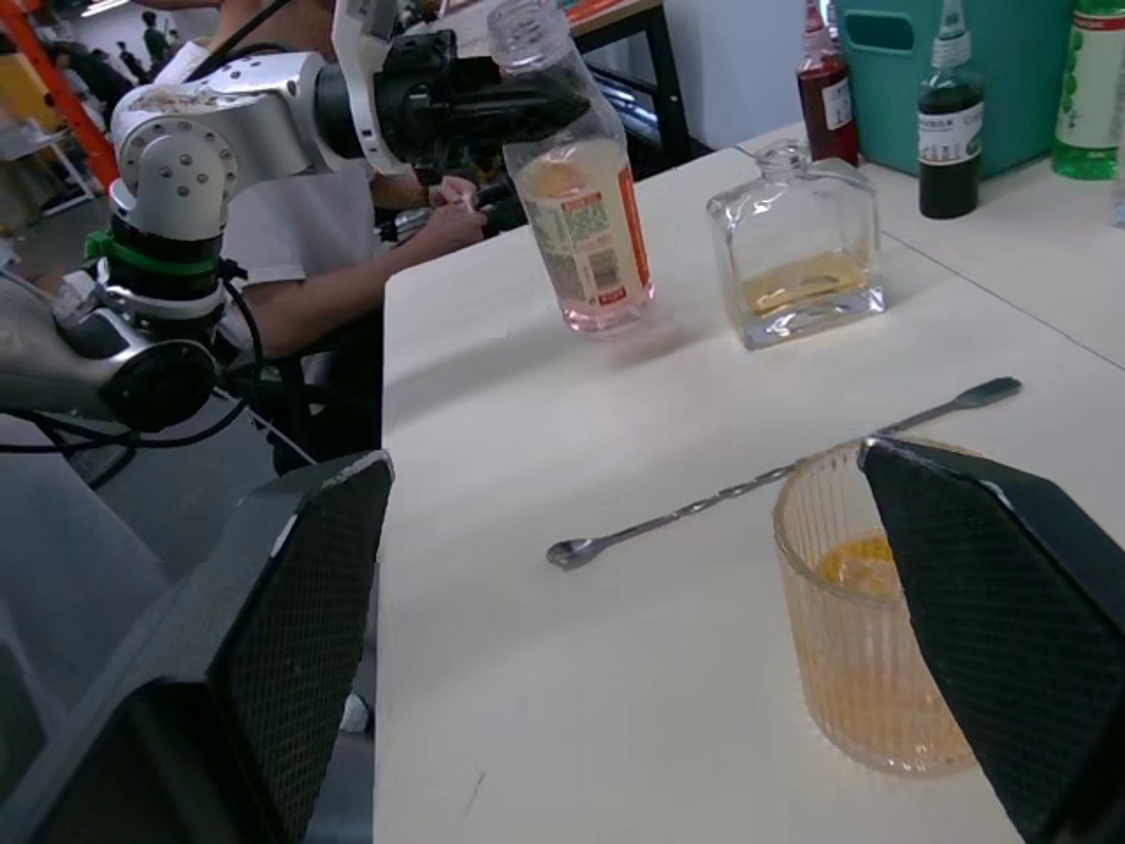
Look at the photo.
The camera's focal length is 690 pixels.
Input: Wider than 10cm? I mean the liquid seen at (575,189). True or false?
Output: False.
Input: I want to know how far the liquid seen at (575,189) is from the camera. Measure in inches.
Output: About 16.2in.
